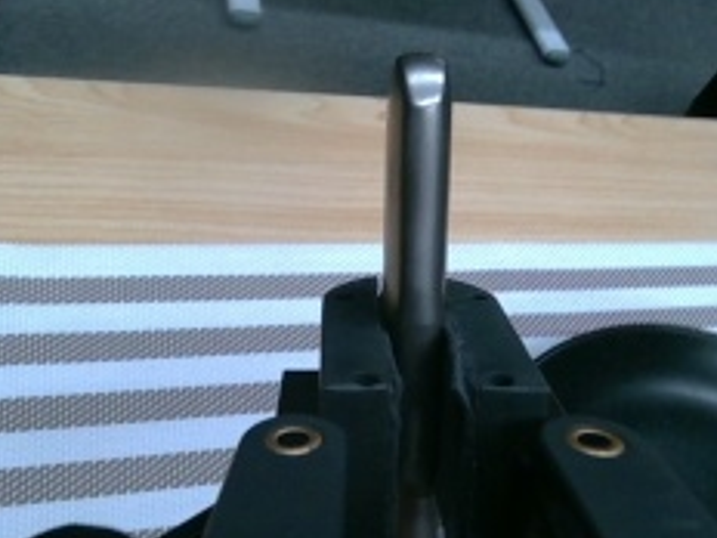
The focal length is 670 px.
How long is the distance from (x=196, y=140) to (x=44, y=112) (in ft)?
0.202

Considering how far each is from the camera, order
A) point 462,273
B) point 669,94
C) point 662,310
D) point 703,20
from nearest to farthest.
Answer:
1. point 462,273
2. point 662,310
3. point 669,94
4. point 703,20

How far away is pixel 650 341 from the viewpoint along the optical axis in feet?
0.830

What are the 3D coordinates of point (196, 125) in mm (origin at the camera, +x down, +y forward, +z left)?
(-62, 292, 71)

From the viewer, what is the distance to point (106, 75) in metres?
1.194

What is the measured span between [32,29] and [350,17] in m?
0.657

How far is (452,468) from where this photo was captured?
84 millimetres

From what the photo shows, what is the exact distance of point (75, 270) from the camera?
233mm

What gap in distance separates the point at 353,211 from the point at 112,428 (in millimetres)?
134

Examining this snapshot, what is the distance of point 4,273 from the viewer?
22.5cm

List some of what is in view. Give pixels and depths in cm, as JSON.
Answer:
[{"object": "slim silver metal utensil handle", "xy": [415, 159], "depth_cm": 8.7}]

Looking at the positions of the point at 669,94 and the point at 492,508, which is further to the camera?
the point at 669,94

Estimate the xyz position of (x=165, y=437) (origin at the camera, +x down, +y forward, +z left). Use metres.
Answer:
(0.053, 0.207, 0.061)

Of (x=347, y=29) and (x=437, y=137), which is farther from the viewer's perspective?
(x=347, y=29)

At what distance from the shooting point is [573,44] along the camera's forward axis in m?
1.701

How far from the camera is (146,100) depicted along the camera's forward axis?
0.292 meters

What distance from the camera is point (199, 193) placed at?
10.64 inches

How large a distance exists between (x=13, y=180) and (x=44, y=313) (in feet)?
0.201
